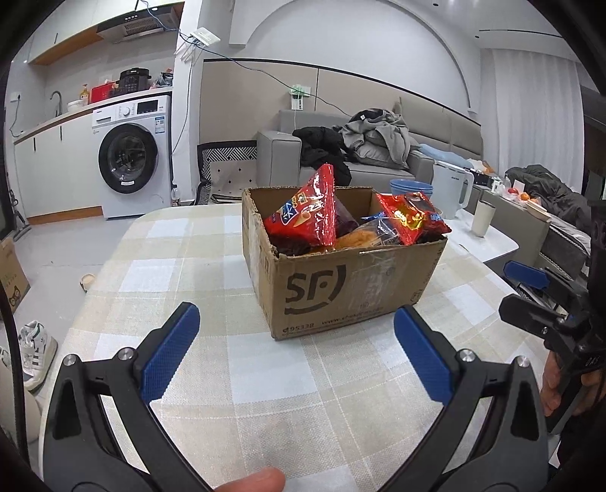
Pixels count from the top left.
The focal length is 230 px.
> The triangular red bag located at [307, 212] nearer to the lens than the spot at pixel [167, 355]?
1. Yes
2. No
2. No
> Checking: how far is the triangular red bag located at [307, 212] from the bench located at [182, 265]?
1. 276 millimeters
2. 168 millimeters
1. 276 millimeters
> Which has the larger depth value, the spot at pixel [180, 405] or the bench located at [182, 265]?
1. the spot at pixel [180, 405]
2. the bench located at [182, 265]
2. the bench located at [182, 265]
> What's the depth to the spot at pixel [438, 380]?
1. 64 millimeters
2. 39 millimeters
1. 64 millimeters
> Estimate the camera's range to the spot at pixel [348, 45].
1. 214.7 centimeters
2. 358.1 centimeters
1. 214.7 centimeters
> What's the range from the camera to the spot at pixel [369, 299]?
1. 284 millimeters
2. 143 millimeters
1. 284 millimeters
